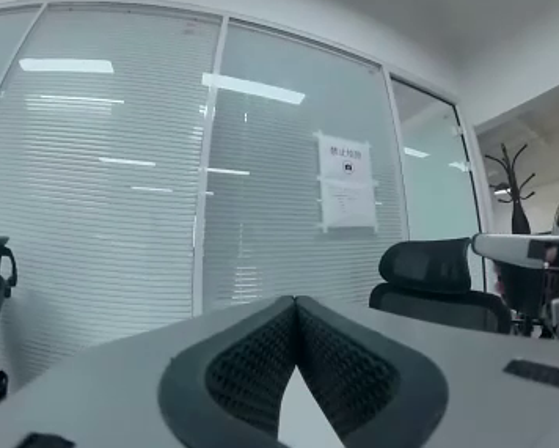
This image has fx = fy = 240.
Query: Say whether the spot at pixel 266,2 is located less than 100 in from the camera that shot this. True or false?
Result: true
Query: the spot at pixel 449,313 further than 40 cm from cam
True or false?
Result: true
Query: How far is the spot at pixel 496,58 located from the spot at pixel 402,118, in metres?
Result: 1.295 m
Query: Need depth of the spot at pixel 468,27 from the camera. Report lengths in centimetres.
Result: 141.8 cm
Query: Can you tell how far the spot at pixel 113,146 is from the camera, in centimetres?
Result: 80.6 cm
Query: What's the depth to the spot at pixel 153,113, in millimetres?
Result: 862 mm
